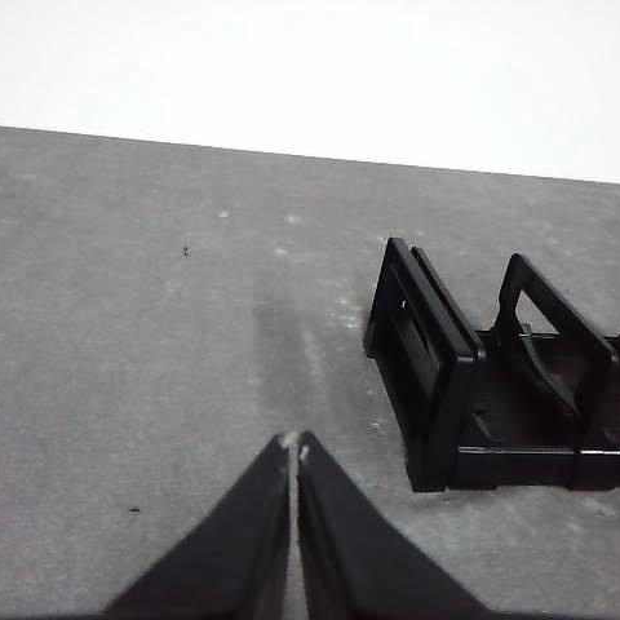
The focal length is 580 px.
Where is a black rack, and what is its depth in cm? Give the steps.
Position in the image: (572, 407)
Edge pixels: (530, 262), (530, 483)
Size in the image = 483 - 262 = 221 px
True size ≈ 12.0 cm
Depth = focal length × true size / size in the image = 580 × 12.0 / 221 = 31.5 cm
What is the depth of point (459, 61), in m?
0.672
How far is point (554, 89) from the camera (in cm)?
69.6
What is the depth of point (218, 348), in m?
0.360
